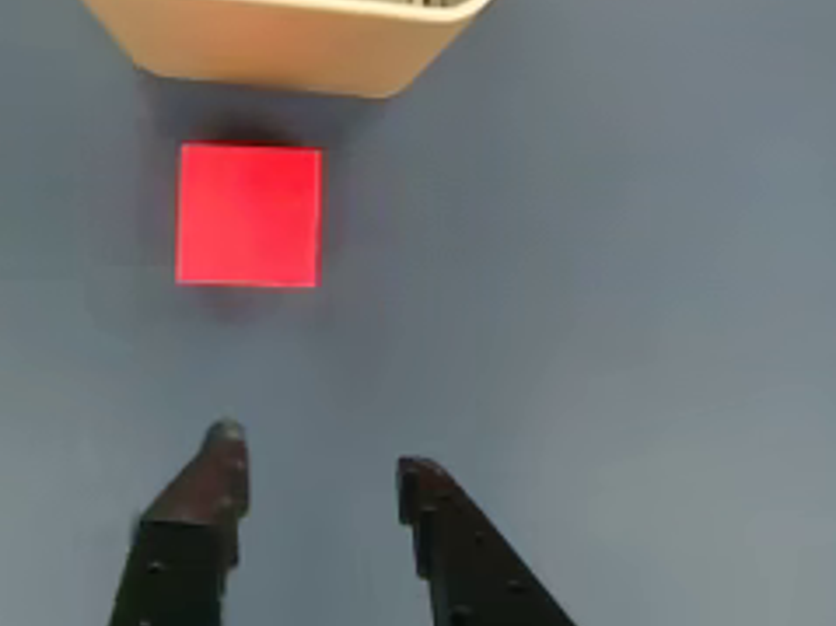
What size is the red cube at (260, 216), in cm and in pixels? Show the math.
Physical size ≈ 3.3 cm
Edge pixels: (176, 216), (320, 216)
Size in pixels = 320 - 176 = 144 px
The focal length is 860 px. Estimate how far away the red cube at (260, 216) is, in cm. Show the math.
Depth = focal length × physical size / size in pixels = 860 × 3.3 / 144 = 19.7 cm
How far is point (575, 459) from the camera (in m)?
0.225
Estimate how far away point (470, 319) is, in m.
0.222
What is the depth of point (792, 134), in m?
0.229
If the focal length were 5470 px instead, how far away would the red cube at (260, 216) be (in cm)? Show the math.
Depth = focal length × physical size / size in pixels = 5470 × 3.3 / 144 = 125.4 cm
